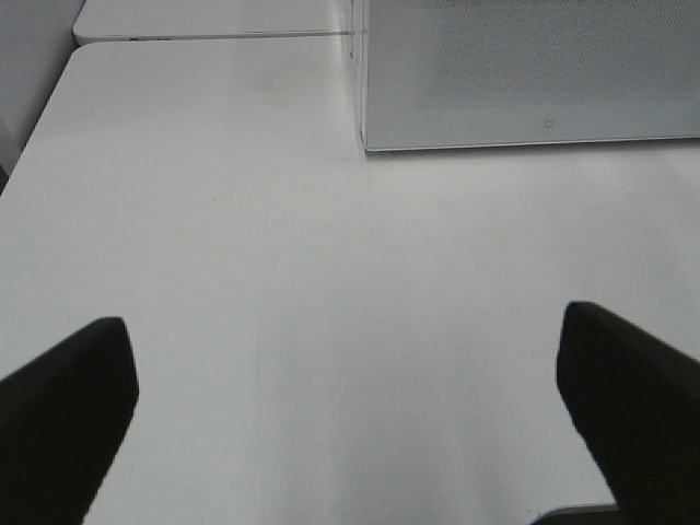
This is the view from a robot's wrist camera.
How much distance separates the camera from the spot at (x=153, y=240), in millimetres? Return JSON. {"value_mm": 474}
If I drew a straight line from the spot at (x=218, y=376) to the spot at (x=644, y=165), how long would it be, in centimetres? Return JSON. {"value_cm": 44}
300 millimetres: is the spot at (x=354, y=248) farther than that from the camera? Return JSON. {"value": true}
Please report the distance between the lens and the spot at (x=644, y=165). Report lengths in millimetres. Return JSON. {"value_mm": 528}
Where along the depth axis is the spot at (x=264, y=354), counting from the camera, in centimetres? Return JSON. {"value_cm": 40}
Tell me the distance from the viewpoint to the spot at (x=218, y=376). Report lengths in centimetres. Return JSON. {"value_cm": 39}
